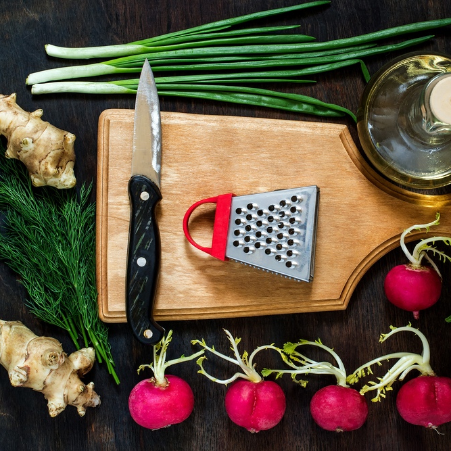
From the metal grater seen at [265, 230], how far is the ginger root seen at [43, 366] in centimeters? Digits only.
18.3
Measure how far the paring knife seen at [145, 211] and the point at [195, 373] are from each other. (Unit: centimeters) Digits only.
13.3
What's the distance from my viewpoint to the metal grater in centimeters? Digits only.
35.8
